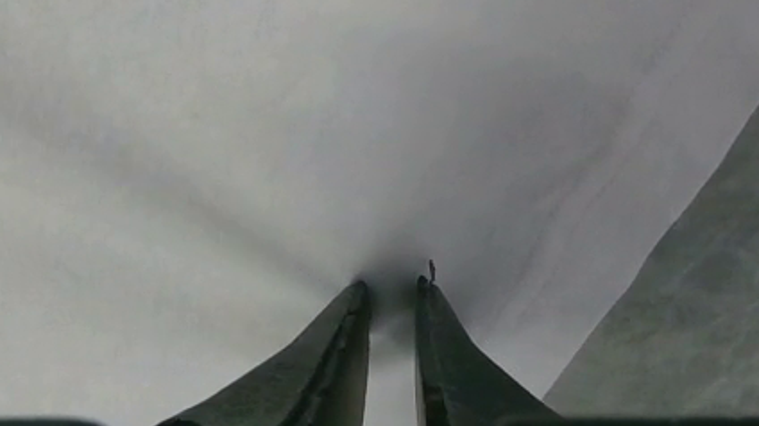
The horizontal offset in the image from the tool tip to the white cloth at (x=192, y=58) is 32 mm to the left.
The axial distance from the jaws to the white cloth at (x=192, y=58) is 13 mm.
